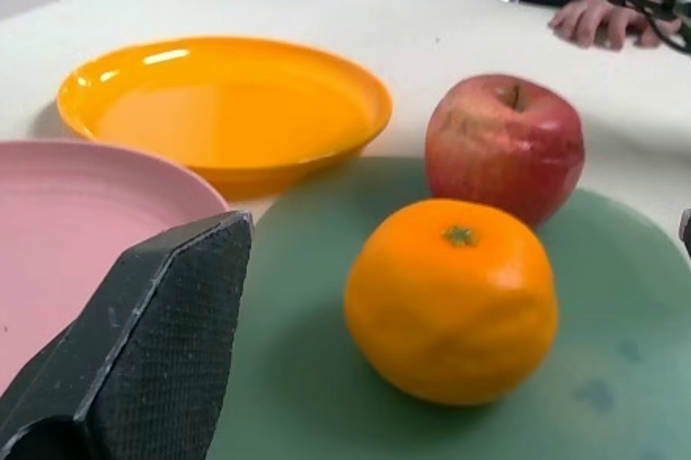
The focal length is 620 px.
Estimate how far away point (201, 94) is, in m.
0.419
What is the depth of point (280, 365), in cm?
22.1
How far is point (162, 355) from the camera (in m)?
0.069
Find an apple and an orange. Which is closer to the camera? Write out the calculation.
Apple: pixel (503, 140), depth ≈ 27.7 cm
Orange: pixel (451, 305), depth ≈ 19.2 cm
Compare the depths: 19.2 < 27.7
Closer: orange
